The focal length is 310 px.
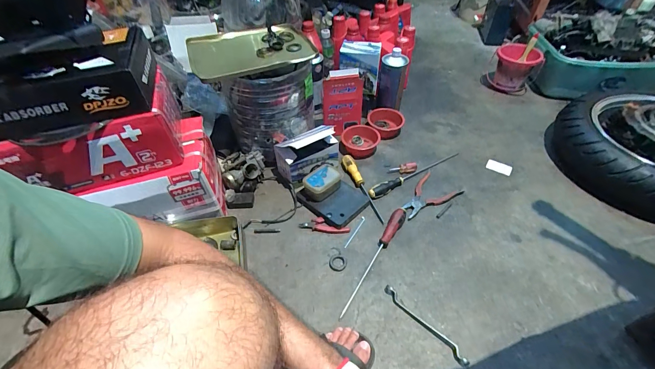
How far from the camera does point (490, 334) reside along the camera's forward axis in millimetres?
613

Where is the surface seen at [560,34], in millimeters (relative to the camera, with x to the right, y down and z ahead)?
(917, -592, 1209)

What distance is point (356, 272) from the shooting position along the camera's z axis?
0.70 metres

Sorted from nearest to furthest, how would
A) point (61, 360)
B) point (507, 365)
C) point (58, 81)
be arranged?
1. point (61, 360)
2. point (58, 81)
3. point (507, 365)

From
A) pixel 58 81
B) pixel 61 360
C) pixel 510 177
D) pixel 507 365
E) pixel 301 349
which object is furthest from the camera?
pixel 510 177

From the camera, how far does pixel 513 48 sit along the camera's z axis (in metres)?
1.26

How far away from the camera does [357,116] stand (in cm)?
100.8

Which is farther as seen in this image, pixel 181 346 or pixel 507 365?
pixel 507 365

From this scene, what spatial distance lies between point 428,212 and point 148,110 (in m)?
0.69

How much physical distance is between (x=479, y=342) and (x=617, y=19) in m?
1.27

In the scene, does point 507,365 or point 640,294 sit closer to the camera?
point 507,365

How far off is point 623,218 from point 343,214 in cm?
74.3

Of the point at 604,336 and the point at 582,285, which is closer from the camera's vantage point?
the point at 604,336

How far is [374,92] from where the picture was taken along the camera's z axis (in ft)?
3.49

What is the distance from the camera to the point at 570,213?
2.680ft

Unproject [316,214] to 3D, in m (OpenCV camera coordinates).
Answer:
(-0.030, 0.080, 0.813)

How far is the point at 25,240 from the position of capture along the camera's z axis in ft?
0.72

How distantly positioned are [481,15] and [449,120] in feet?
3.21

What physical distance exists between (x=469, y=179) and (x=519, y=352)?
47.3cm

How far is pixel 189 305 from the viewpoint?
15.9cm

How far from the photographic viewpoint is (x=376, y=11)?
1.30m

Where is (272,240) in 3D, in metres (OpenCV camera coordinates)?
(-0.139, 0.141, 0.773)

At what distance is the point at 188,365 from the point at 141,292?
0.147 ft
